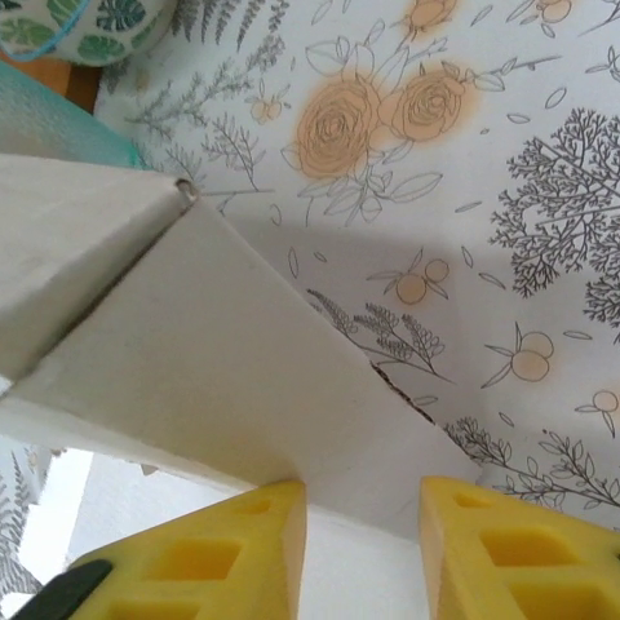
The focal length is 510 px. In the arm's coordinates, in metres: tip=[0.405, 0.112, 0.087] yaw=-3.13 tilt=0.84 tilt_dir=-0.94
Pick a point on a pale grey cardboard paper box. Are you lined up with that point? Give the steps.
Pale grey cardboard paper box: at (177, 358)
Going straight down, the gripper lands at: (489, 466)
Error right in the picture ≈ -0.005 m
Error up in the picture ≈ 0.024 m
Picture right, in the arm's axes = (cos(yaw), sin(yaw)) = (cos(-3.13), sin(-3.13)) = (-1.000, -0.012)
Picture up, in the arm's axes = (-sin(yaw), cos(yaw)) = (0.012, -1.000)
Move = error right × picture right + error up × picture up = -0.005 × (-1.000, -0.012) + 0.024 × (0.012, -1.000) = (0.005, -0.024) m
Target = tip + move = (0.405, 0.112) + (0.005, -0.024) = (0.410, 0.088) m
Length of the move = √(0.005² + (-0.024)²) = 0.025 m
Lined up (within 0.02 m)? 0.025 ≥ 0.02, so no
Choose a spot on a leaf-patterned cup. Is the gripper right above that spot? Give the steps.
Leaf-patterned cup: at (94, 32)
Going straight down, the gripper lands at: (489, 466)
Error right in the picture ≈ -0.163 m
Error up in the picture ≈ 0.201 m
Picture right, in the arm's axes = (cos(yaw), sin(yaw)) = (cos(-3.13), sin(-3.13)) = (-1.000, -0.012)
Picture up, in the arm's axes = (-sin(yaw), cos(yaw)) = (0.012, -1.000)
Move = error right × picture right + error up × picture up = -0.163 × (-1.000, -0.012) + 0.201 × (0.012, -1.000) = (0.165, -0.199) m
Target = tip + move = (0.405, 0.112) + (0.165, -0.199) = (0.570, -0.087) m
Length of the move = √(0.165² + (-0.199)²) = 0.259 m
Lined up (within 0.02 m)? 0.259 ≥ 0.02, so no
